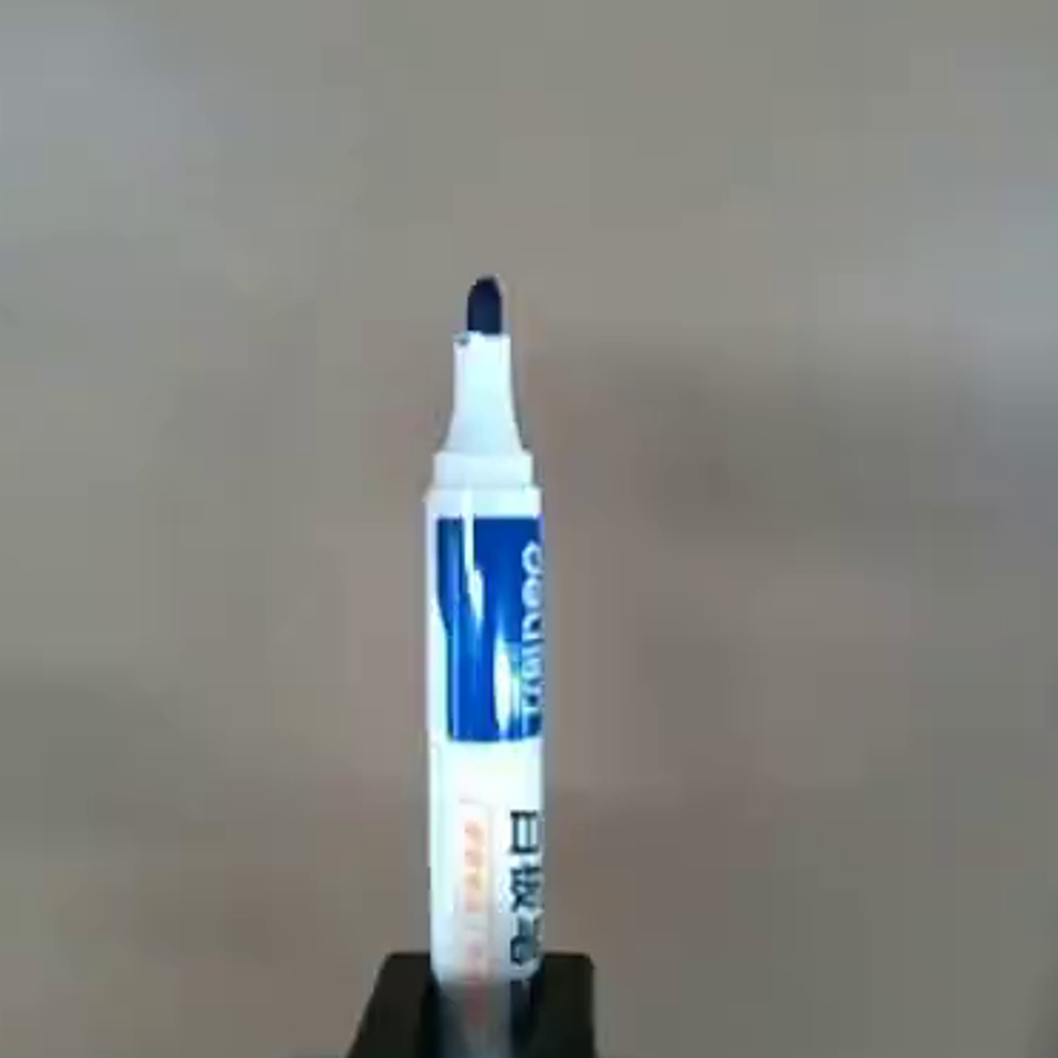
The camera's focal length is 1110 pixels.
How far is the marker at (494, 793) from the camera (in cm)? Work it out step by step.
True size ≈ 1.3 cm
Endpoints: (431, 794), (539, 793)
Size in the image = √((539 - 431)² + (794 - 793)²) = 108 px
Distance from the camera = focal length · true size / size in the image = 1110 · 1.3 / 108 = 13.4 cm
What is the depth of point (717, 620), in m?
0.236
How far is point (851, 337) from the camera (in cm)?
22.0
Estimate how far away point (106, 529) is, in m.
0.219
